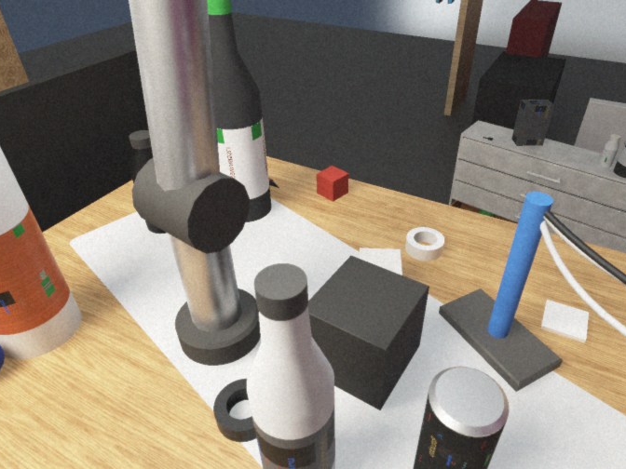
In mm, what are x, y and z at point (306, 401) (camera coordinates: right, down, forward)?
(-4, 105, 294)

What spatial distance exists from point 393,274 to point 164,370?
0.855 ft

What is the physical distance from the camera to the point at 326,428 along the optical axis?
323 mm

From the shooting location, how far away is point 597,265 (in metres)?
0.361

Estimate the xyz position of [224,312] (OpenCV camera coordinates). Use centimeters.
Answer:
(-9.0, 7.9, 47.9)

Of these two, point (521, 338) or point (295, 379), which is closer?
point (295, 379)

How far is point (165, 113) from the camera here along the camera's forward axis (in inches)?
13.90

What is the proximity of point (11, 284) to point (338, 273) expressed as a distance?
31.7 cm

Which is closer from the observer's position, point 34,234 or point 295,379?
point 295,379

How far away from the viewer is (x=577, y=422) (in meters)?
0.430

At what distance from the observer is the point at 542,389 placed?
18.08 inches

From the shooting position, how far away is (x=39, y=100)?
77.5cm

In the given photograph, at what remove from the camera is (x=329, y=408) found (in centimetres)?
31.4

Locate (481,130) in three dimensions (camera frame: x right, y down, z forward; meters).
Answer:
(0.668, -0.411, 1.818)

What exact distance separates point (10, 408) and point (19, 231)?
176 mm

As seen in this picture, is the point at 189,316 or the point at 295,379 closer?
the point at 295,379

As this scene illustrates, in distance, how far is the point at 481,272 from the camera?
0.600m

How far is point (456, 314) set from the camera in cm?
52.4

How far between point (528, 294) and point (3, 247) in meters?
0.569

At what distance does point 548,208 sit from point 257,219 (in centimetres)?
42.5

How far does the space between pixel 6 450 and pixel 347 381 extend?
317 millimetres
